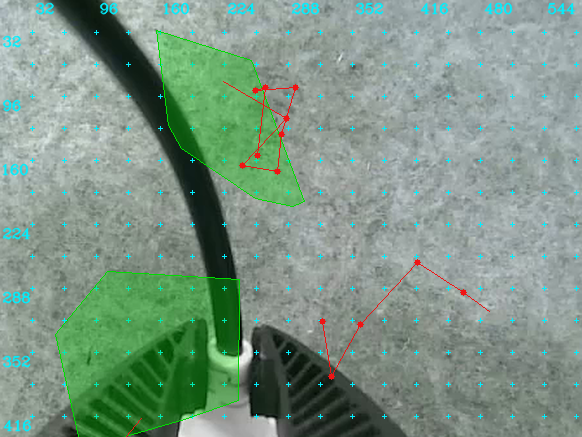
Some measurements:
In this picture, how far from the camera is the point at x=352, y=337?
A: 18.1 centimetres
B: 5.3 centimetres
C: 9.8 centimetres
A: 18.1 centimetres
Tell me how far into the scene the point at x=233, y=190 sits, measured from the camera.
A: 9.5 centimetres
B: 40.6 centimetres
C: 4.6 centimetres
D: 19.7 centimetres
D: 19.7 centimetres
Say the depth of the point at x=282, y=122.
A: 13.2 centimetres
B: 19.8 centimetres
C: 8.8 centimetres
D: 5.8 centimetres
B: 19.8 centimetres
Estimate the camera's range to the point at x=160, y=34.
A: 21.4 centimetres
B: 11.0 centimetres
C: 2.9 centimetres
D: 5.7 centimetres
A: 21.4 centimetres
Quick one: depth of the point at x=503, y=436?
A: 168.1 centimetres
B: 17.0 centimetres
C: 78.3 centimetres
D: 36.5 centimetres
B: 17.0 centimetres
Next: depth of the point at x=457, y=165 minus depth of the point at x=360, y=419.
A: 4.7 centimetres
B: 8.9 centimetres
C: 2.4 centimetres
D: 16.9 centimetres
B: 8.9 centimetres
